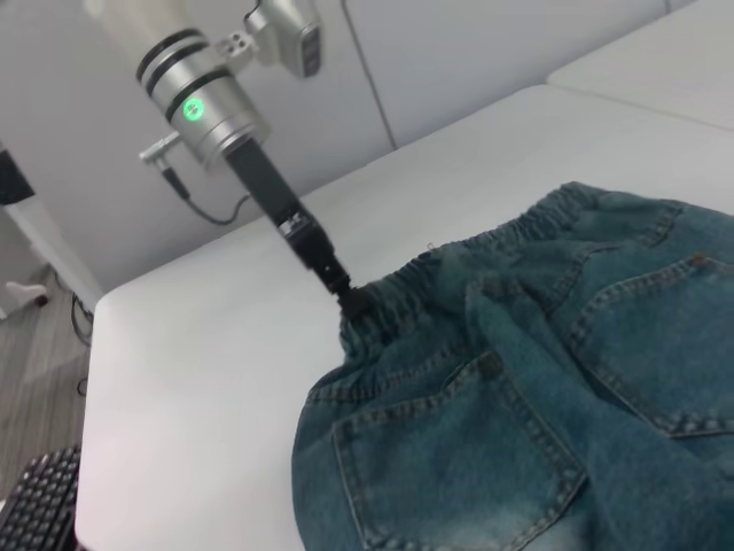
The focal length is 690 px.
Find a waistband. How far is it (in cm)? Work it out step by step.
Location: (406, 297)
Edge pixels: (341, 340), (581, 184)
Span in pixels = √((581 - 341)² + (340 - 184)²) = 286 px
True span ≈ 23.0 cm
Depth = focal length · true span / span in pixels = 690 · 23.0 / 286 = 55.5 cm
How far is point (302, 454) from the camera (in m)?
0.433
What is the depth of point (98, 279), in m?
0.838
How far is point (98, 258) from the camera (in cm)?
82.8
